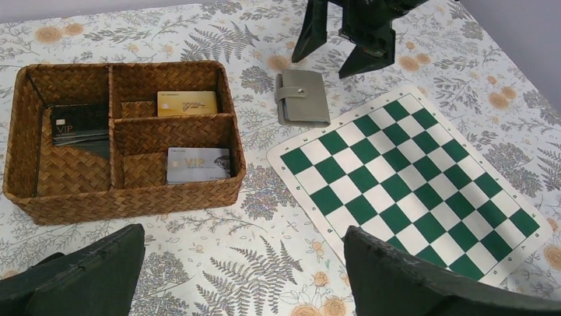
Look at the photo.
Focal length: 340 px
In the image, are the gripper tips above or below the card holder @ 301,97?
below
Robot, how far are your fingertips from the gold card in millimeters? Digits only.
381
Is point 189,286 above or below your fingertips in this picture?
below
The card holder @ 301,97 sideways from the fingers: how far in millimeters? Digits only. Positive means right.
89
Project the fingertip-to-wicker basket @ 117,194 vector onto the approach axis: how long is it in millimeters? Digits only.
151
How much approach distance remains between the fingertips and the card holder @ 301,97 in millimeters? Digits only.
377
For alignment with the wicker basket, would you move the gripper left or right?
left
